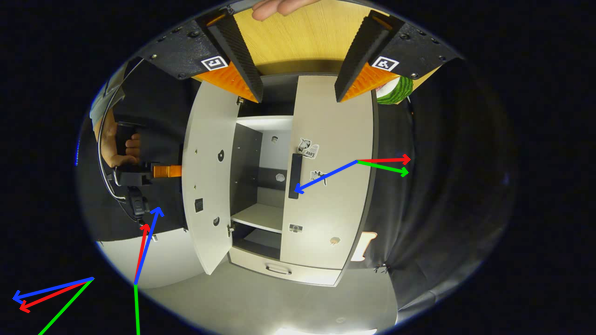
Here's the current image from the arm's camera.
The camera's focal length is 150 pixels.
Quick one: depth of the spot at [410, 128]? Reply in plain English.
Depth: 726 millimetres.

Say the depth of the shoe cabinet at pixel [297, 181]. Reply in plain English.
410 millimetres.

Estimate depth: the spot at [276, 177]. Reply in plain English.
779 millimetres.

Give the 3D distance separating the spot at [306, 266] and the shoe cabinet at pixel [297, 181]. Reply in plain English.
Straight line: 393 millimetres.

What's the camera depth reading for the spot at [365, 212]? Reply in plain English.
I'd estimate 392 millimetres.

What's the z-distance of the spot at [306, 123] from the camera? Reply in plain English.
That's 440 millimetres.

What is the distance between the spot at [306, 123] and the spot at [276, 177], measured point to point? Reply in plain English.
~430 millimetres

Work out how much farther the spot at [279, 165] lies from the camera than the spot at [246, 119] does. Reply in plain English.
About 277 millimetres further away.

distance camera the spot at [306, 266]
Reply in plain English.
About 449 millimetres from the camera.

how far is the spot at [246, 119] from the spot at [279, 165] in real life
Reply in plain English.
350 millimetres

